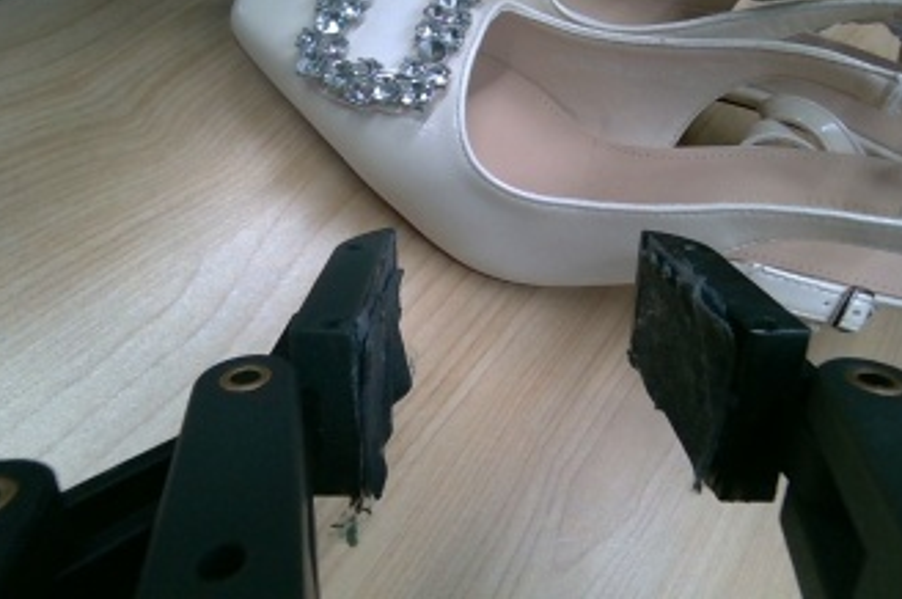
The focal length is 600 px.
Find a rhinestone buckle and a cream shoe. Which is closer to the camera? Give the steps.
Rhinestone buckle: pixel (358, 83), depth: about 15.5 cm
Cream shoe: pixel (537, 166), depth: about 19.0 cm
Compare the depths: 15.5 < 19.0
Closer: rhinestone buckle
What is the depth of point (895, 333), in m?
0.253
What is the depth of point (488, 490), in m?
0.169
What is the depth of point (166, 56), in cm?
18.0
